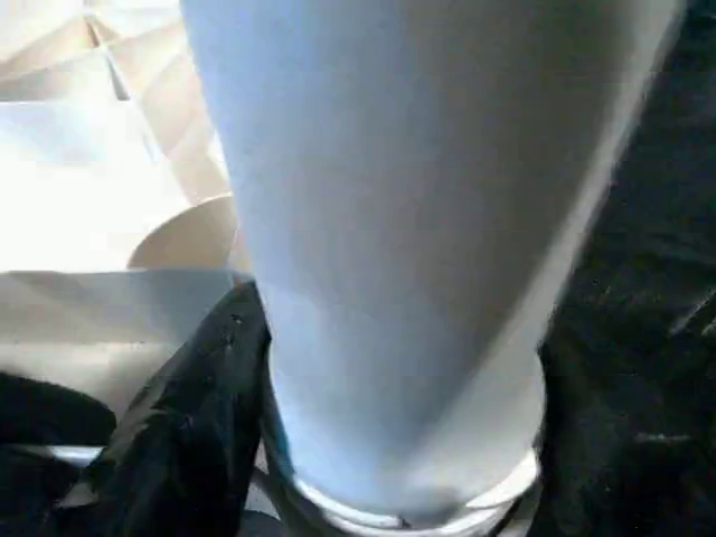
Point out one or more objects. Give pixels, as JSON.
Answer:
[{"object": "leg", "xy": [414, 224]}]

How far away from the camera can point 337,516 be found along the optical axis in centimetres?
7.9
